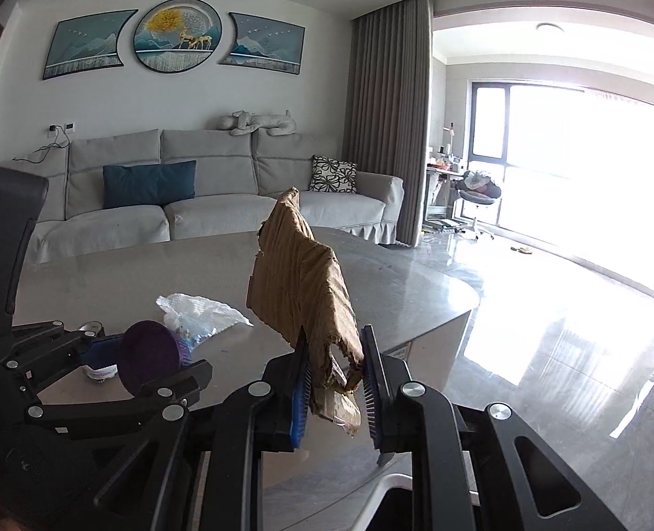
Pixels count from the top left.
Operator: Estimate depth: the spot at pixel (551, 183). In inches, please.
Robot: 109.8 inches
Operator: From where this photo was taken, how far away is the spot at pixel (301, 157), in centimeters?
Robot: 238.8 centimeters
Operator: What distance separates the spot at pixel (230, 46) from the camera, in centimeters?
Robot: 188.9 centimeters
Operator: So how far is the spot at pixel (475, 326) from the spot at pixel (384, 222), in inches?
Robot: 47.3 inches
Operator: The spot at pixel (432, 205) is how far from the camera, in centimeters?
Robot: 372.8 centimeters
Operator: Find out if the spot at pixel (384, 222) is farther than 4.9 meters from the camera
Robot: nope
